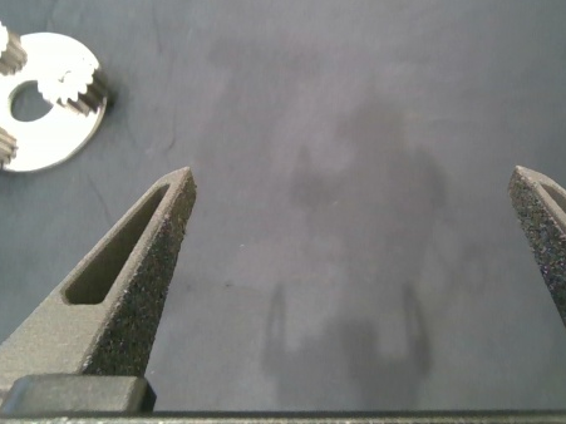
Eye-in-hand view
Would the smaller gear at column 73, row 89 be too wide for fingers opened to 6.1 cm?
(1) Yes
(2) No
2
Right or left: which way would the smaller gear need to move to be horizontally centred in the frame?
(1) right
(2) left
1
